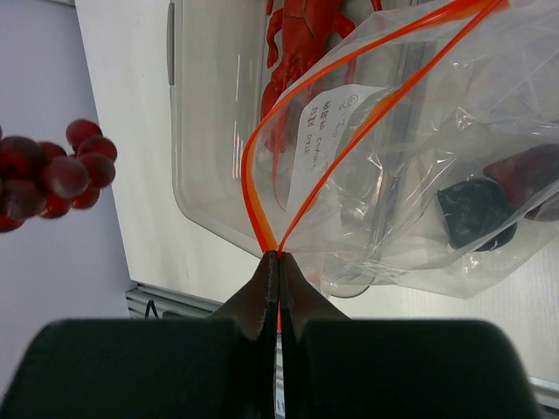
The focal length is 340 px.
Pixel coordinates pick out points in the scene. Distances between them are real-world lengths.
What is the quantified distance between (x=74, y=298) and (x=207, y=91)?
655 millimetres

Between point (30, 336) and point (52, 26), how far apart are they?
70.5 centimetres

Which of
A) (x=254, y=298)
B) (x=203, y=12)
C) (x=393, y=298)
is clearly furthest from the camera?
(x=203, y=12)

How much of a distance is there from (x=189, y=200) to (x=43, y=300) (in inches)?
22.11

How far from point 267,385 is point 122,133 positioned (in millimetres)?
783

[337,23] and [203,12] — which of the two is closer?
[337,23]

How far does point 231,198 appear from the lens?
49.3 centimetres

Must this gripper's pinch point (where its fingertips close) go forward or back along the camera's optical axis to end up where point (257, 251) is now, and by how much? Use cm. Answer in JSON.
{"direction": "forward", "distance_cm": 23.3}

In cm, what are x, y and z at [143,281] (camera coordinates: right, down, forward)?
(-33.0, 16.2, 80.6)

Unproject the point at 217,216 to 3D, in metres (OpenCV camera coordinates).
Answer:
(-0.083, 0.004, 0.438)

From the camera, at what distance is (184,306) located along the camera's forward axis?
0.693m

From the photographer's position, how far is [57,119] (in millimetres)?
784

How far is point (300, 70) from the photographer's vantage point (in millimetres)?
351

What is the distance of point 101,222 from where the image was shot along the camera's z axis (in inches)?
33.45

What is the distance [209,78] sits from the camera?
435mm

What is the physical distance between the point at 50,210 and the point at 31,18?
2.734 feet

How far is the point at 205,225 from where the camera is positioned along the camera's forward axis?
432 millimetres

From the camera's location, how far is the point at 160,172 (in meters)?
0.659

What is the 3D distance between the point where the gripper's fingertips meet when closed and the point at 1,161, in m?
0.151

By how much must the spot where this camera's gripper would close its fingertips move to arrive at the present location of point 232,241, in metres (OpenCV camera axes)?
(-0.057, 0.014, 0.253)

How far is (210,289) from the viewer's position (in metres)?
0.617

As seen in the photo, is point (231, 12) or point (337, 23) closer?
point (337, 23)

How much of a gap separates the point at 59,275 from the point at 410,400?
36.72 inches

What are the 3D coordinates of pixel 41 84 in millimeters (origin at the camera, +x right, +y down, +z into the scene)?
(-545, -291, 762)

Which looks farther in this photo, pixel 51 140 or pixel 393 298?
pixel 51 140

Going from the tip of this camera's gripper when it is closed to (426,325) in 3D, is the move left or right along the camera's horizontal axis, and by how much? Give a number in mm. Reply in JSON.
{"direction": "right", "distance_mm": 16}

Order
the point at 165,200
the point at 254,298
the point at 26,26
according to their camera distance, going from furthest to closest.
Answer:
1. the point at 26,26
2. the point at 165,200
3. the point at 254,298
